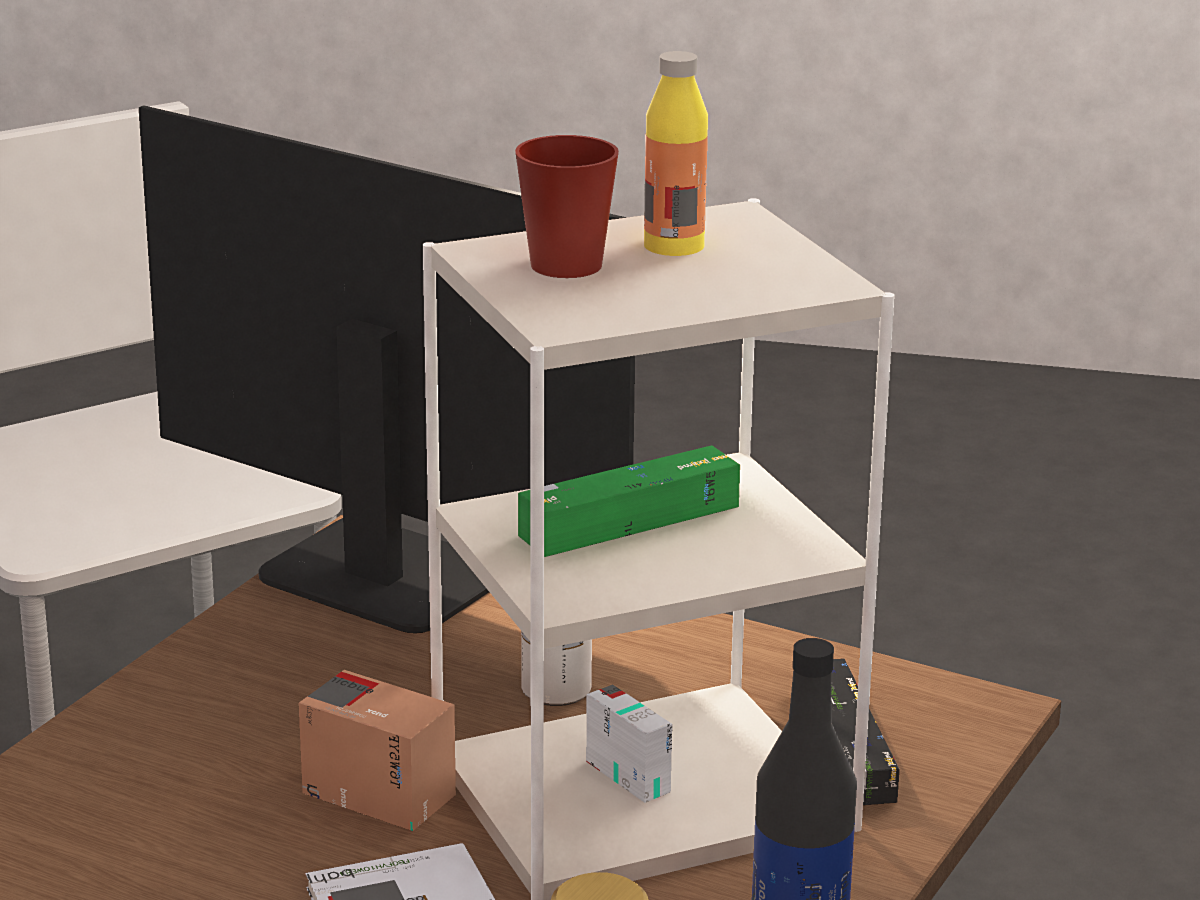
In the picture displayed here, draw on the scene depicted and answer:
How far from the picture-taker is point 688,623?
259.1 centimetres

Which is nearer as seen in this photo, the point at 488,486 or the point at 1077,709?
the point at 488,486

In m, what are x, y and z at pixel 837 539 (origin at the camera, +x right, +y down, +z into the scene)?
(0.199, 0.075, 2.193)

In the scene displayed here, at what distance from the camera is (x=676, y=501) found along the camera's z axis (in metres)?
2.207

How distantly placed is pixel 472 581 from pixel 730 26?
86.19 inches

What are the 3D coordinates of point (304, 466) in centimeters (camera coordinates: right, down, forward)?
(-30.3, 1.7, 267.9)

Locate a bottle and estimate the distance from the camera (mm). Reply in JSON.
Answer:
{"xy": [806, 794], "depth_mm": 1946}

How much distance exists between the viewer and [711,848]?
2203 millimetres

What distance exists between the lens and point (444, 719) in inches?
88.66

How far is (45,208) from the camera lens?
3262mm

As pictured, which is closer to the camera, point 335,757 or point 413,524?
point 335,757

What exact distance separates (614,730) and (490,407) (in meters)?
0.391

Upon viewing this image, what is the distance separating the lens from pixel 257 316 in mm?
2641

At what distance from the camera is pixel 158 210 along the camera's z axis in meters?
2.667

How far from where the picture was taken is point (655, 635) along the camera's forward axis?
8.425ft

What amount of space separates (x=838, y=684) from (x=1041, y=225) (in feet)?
7.833

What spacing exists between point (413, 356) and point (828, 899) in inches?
31.06

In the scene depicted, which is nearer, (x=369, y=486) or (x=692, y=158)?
(x=692, y=158)
